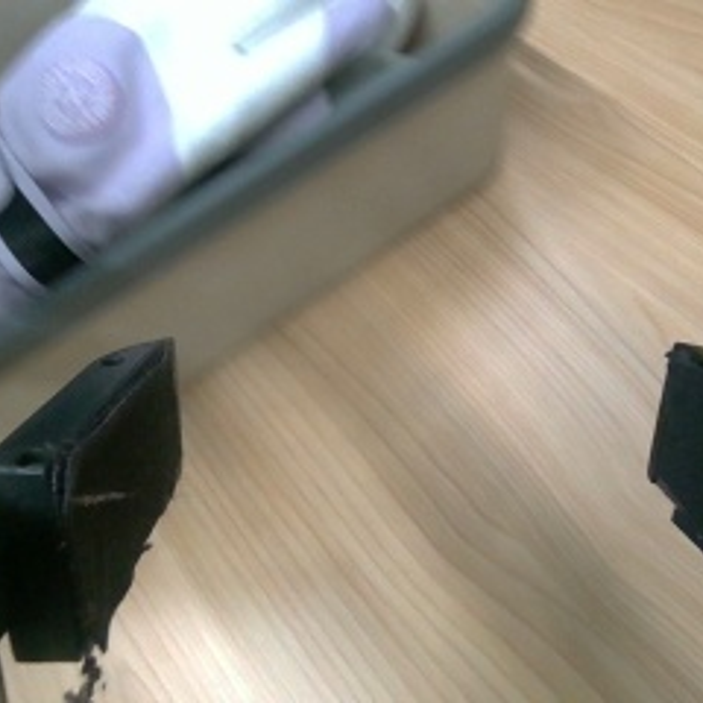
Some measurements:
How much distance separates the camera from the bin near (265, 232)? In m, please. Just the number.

0.209

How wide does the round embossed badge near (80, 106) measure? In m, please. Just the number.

0.027

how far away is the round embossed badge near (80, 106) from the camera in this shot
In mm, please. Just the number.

230

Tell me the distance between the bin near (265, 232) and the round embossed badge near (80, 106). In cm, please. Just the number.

8.8

